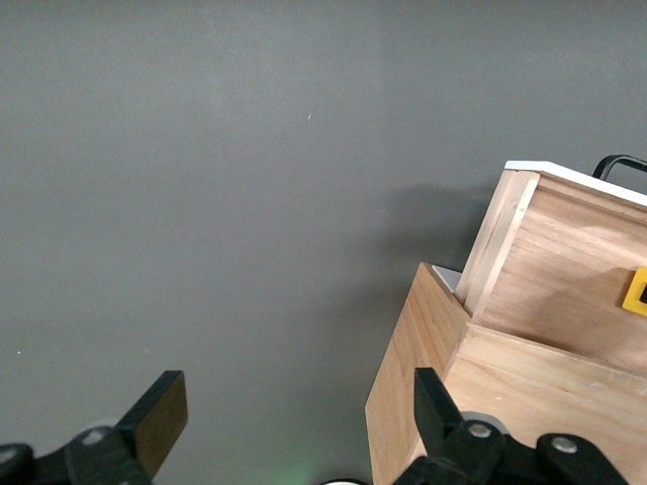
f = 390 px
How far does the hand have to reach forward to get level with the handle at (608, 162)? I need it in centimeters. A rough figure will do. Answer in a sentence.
Counting only the direction the gripper points, the handle at (608, 162) is ahead of the jaw tips by 22 cm.
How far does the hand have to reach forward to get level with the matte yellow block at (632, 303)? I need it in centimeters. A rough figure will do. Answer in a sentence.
Counting only the direction the gripper points, the matte yellow block at (632, 303) is ahead of the jaw tips by 25 cm.
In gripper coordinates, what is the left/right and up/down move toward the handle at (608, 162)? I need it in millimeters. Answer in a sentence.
In the gripper frame, pointing the fingers straight at the handle at (608, 162) calls for a shift of 281 mm to the right and 125 mm up.
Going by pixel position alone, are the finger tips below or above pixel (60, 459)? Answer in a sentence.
In the photo, the finger tips are above pixel (60, 459).
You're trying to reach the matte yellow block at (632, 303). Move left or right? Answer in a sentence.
Aligning the TCP with the matte yellow block at (632, 303) requires a shift to the right.
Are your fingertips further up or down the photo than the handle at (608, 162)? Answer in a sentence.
In the photo, the fingertips appear further down.
